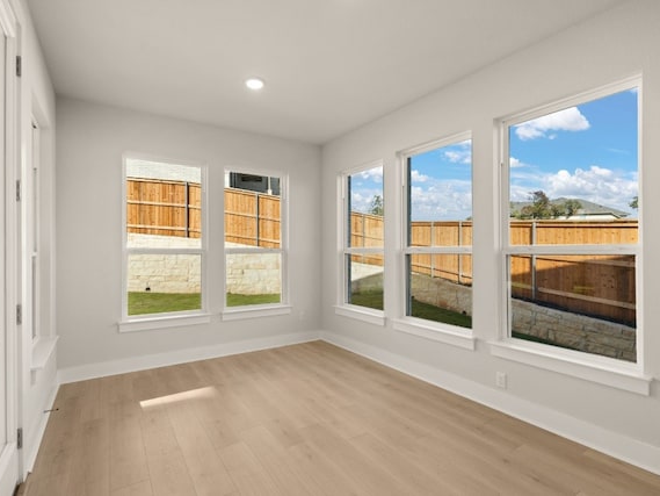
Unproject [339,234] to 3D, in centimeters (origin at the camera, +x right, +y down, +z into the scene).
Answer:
(11, -19, 479)

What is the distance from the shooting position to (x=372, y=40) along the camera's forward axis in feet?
8.52

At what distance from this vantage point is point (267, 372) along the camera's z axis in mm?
3666

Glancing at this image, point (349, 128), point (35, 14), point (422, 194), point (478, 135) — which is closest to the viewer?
point (35, 14)

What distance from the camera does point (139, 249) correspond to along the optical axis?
3772 millimetres

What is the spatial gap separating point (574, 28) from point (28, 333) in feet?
12.9

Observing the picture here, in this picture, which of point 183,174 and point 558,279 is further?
point 183,174

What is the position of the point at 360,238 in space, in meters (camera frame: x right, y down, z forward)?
(0.37, -0.12, 4.57)

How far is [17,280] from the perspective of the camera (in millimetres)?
1913

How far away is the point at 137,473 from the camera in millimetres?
2016

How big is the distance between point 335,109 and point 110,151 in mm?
2348

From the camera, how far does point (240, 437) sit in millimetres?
2418

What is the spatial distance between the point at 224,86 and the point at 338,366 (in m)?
2.98

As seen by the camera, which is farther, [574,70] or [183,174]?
[183,174]

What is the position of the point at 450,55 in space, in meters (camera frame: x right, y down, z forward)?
(0.92, -1.47, 2.79)

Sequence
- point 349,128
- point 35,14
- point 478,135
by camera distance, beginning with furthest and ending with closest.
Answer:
point 349,128, point 478,135, point 35,14

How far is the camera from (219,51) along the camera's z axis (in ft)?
8.78

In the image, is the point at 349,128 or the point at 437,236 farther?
the point at 349,128

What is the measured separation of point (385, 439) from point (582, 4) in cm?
299

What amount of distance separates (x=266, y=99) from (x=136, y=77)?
1.14 meters

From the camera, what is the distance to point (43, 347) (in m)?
2.76

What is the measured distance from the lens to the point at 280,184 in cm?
482

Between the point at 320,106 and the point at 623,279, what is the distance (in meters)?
2.90
